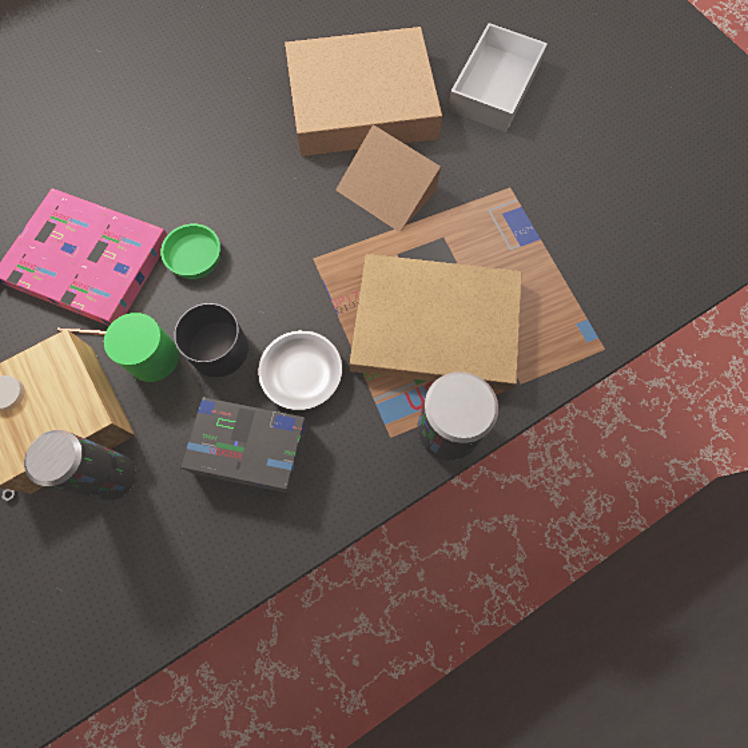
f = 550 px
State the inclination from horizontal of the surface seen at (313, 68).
about 0 deg
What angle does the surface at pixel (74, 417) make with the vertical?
about 90 deg
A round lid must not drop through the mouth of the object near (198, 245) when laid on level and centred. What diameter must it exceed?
about 70 mm
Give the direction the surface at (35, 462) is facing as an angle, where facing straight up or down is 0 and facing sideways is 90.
about 0 deg
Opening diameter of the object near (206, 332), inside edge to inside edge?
about 71 mm
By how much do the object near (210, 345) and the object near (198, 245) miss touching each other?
about 63 mm
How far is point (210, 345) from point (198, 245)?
about 144 mm
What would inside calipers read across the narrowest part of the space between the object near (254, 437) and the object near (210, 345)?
about 38 mm
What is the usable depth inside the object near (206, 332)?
about 52 mm
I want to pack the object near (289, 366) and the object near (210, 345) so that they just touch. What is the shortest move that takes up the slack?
about 24 mm
